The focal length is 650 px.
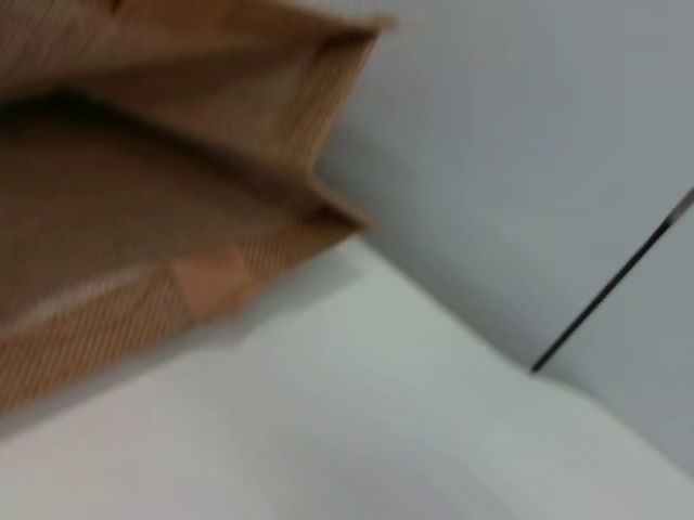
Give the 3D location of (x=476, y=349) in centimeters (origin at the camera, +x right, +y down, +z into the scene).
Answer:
(6.7, 4.9, 36.2)

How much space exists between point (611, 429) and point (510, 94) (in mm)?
192

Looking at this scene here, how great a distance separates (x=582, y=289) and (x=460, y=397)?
0.102 metres

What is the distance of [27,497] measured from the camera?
0.210 m

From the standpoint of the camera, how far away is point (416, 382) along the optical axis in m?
0.313

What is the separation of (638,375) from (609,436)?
3.8 centimetres

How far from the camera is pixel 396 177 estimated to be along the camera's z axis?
0.418 m

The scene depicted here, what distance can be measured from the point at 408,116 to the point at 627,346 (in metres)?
0.182

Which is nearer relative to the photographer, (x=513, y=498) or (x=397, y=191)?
(x=513, y=498)

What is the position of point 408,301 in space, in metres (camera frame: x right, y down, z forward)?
(0.030, 0.023, 0.365)

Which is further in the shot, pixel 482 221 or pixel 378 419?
pixel 482 221

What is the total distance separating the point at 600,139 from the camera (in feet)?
1.090

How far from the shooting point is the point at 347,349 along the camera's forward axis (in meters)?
0.314

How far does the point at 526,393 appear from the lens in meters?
0.352

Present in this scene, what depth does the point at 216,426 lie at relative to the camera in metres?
0.254

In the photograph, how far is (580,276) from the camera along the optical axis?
0.366 m

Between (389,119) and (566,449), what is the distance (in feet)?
0.701

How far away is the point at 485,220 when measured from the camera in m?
0.390

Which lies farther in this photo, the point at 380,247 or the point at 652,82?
the point at 380,247

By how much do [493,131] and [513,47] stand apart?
46mm

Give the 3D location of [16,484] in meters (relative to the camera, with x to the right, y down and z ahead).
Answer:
(-0.108, 0.072, 0.212)
